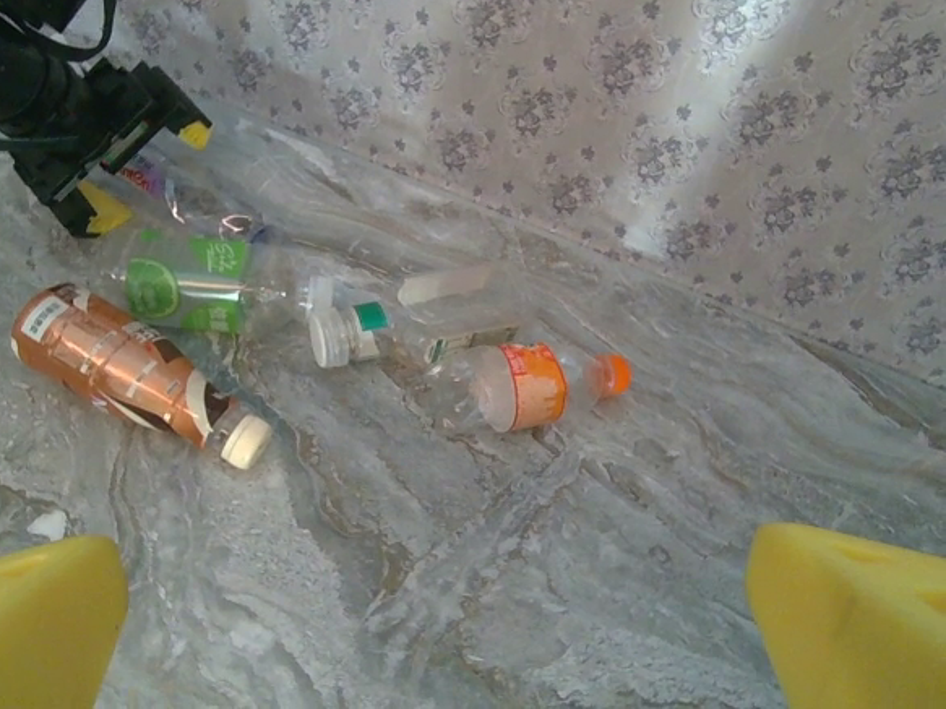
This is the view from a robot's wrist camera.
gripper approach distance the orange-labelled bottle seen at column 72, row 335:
266mm
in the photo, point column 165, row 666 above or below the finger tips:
below
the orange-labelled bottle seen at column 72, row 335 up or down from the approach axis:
down
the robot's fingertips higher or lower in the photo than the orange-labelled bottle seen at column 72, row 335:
lower
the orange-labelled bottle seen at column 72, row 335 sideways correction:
212mm left
